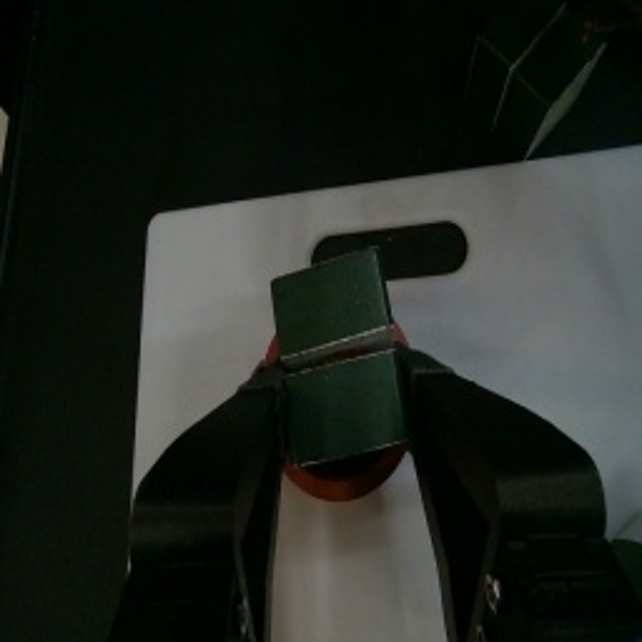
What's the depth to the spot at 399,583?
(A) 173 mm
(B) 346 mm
A

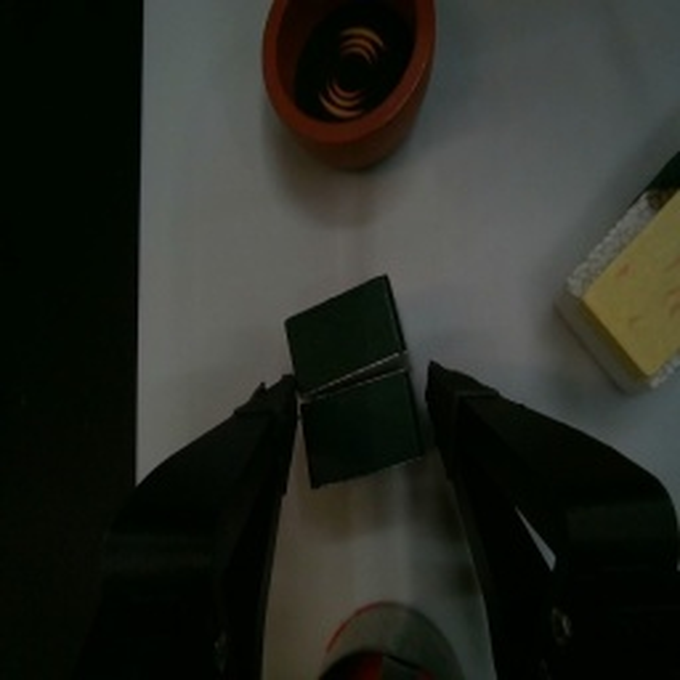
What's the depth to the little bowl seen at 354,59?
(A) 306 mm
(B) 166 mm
B

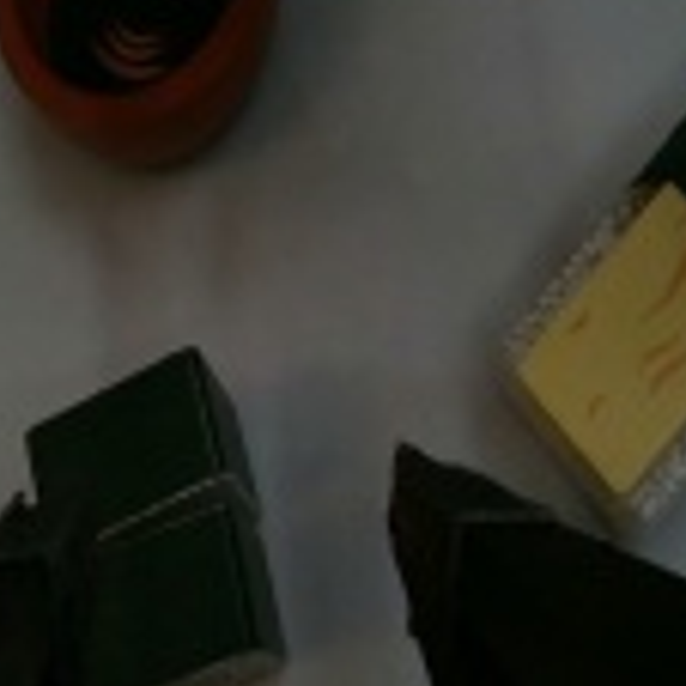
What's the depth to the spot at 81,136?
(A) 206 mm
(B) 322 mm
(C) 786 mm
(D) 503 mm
A

